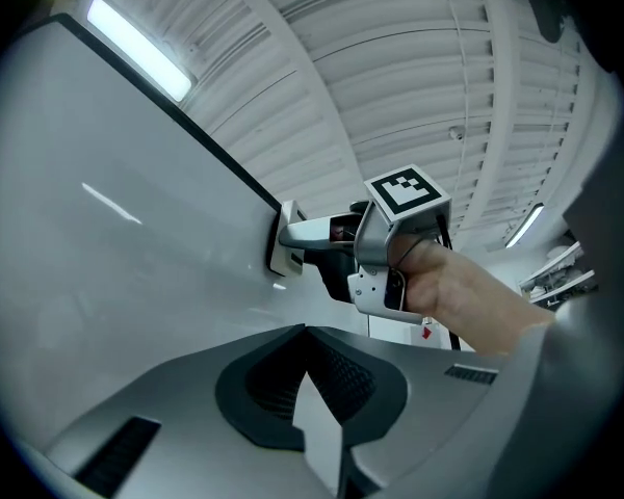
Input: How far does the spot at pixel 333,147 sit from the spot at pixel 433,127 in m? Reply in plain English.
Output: Roughly 0.942 m.
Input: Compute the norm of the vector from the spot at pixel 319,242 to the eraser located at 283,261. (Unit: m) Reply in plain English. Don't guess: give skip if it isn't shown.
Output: They're about 0.058 m apart.
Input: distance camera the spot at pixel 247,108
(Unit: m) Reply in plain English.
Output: Depth: 0.955 m.
